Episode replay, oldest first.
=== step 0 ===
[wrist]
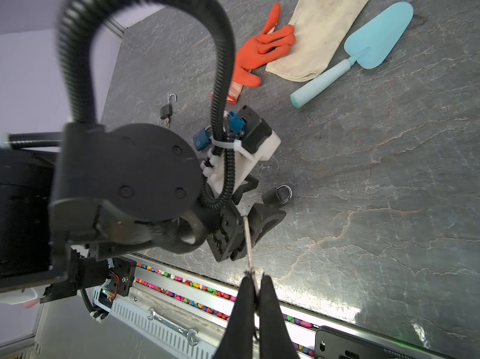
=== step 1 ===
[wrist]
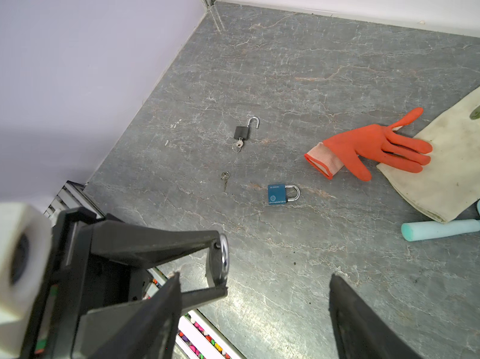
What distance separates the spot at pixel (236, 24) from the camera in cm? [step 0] about 47.2 centimetres
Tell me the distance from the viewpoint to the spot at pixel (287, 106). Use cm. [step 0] about 35.8 centimetres
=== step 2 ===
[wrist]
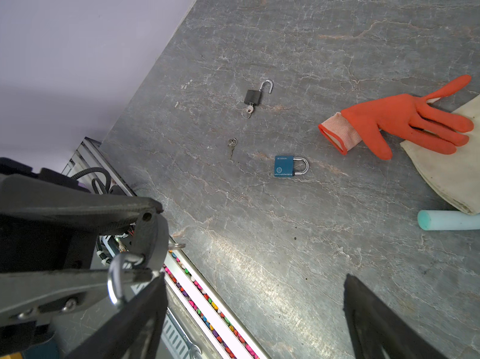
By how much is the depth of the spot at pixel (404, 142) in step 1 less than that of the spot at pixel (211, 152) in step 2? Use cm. 13.0 centimetres
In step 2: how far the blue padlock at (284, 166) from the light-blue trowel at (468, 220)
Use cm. about 25.5 centimetres
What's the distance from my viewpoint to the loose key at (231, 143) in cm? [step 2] about 43.6 centimetres
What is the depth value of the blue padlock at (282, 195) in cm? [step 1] about 38.8 centimetres
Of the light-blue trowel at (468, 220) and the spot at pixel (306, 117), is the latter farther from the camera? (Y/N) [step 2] Y
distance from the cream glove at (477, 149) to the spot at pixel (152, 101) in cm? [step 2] about 67.3 centimetres
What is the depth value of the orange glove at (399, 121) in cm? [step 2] about 28.8 centimetres
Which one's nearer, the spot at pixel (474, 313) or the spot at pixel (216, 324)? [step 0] the spot at pixel (216, 324)
